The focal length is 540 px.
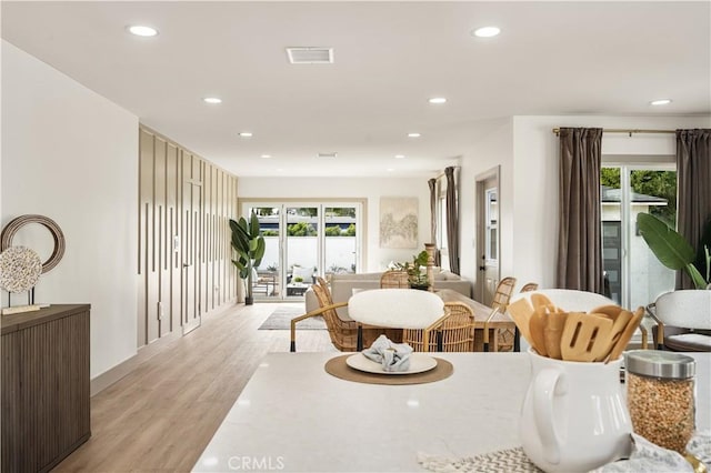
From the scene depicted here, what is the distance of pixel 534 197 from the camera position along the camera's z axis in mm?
5477

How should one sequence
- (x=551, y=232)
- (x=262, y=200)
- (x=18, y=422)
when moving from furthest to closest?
1. (x=262, y=200)
2. (x=551, y=232)
3. (x=18, y=422)

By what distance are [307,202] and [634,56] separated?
8148 millimetres

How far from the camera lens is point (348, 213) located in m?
11.3

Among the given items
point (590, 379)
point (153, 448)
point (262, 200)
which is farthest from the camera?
point (262, 200)

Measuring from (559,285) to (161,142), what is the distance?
15.4 feet

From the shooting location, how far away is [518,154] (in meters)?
5.47

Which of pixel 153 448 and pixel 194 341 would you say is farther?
pixel 194 341

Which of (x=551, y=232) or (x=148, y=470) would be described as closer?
(x=148, y=470)

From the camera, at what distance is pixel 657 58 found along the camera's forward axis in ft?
12.1

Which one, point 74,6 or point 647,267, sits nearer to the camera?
point 74,6

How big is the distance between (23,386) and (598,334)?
2950 mm

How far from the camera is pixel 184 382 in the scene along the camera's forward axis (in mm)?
4906

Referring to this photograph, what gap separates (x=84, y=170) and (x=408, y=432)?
4.11m

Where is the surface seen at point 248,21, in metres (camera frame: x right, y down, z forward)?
(-0.59, -1.19, 3.02)

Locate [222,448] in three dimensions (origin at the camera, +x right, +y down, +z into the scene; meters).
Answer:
(-0.23, 0.37, 0.95)

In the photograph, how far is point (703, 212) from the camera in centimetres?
535

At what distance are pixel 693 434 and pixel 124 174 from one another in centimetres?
515

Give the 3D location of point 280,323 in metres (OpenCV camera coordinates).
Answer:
(-1.14, 1.33, 8.27)

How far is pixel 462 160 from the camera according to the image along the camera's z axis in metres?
8.09

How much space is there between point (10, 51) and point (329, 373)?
323 cm

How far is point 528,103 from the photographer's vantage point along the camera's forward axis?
4.94 m

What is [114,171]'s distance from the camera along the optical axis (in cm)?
491
